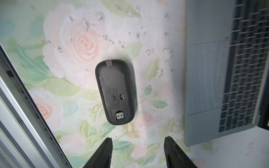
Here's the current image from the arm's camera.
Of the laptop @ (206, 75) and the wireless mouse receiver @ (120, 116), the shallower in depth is the wireless mouse receiver.
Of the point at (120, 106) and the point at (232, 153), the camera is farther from the point at (232, 153).
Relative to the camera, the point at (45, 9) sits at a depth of 13.2 centimetres.
